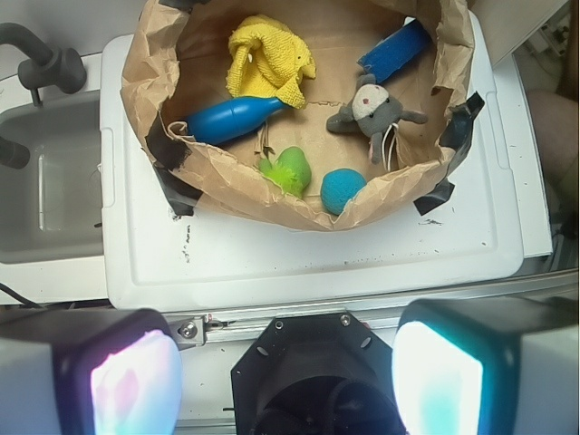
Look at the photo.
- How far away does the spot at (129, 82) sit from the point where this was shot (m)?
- Estimated at 0.202 meters.
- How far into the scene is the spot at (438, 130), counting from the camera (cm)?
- Roughly 23.7 centimeters from the viewpoint.
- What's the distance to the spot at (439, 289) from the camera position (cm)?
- The camera is 27.9 centimeters from the spot at (439, 289).
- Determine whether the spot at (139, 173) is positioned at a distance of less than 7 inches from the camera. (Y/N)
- N
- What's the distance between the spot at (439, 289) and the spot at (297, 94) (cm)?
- 22.3 centimeters or so.
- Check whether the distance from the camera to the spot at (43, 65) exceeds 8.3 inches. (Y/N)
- Y
